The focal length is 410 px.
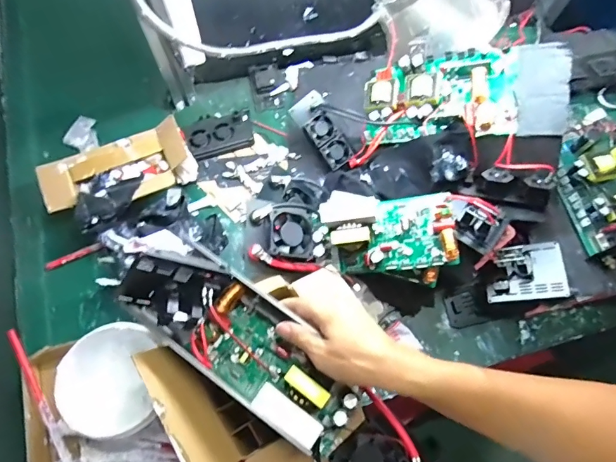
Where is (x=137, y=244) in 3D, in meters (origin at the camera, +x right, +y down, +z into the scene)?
(-0.253, 0.021, 0.613)

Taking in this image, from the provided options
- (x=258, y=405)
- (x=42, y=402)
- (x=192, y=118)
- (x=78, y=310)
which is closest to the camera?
(x=258, y=405)

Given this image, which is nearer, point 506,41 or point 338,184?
point 338,184

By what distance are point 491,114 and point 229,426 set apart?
532 millimetres

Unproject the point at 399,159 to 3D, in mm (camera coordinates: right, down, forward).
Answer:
(135, -105, 611)

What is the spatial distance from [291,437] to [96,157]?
50.8cm

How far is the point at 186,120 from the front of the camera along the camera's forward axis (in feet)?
2.331

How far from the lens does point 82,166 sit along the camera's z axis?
634 mm

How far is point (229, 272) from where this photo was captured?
1.413 feet

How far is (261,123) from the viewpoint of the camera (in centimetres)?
73.0

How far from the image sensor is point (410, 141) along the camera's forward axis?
59.6 cm

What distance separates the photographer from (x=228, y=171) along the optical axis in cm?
69.5

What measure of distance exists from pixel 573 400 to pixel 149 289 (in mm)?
409

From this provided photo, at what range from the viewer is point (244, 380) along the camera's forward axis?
45.3 cm

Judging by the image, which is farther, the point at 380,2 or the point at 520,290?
the point at 380,2

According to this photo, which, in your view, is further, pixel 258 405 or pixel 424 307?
pixel 424 307

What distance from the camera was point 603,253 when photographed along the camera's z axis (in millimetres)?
598

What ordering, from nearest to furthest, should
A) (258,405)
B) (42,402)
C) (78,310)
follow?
(258,405)
(42,402)
(78,310)

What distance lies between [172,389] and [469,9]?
2.215ft

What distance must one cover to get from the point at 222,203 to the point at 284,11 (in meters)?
0.329

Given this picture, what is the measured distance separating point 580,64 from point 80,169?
32.77 inches

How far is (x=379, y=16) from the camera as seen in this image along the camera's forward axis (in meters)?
0.667

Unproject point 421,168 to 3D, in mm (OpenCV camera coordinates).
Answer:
(164, -91, 602)
